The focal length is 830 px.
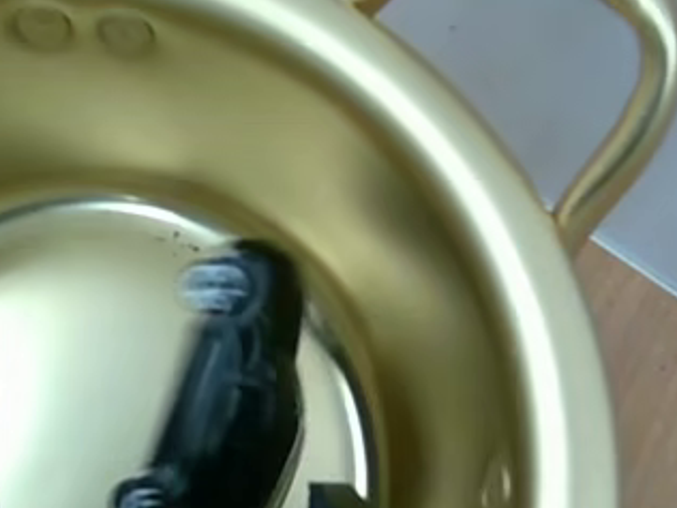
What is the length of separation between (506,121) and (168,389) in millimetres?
96

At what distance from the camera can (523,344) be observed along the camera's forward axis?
115 millimetres

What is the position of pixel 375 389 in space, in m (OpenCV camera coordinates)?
(0.007, 0.028, 0.171)

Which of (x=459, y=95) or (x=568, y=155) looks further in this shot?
(x=568, y=155)

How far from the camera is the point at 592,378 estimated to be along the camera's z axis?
0.11 m

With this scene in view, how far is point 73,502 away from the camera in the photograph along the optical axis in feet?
0.55

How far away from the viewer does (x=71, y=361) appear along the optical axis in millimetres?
178

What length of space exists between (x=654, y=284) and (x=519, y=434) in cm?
10.6

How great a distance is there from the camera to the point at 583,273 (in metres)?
0.20

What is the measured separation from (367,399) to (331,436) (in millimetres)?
11

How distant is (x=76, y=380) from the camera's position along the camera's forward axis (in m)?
0.18

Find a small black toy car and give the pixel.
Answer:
(217, 423)

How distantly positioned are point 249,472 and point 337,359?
3.3cm

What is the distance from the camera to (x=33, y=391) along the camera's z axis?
0.17 metres

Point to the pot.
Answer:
(457, 305)

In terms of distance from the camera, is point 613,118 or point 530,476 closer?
point 530,476

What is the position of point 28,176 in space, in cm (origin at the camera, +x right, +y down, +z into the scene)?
(-6.8, -1.7, 17.6)

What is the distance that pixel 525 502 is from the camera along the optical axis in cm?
11.1
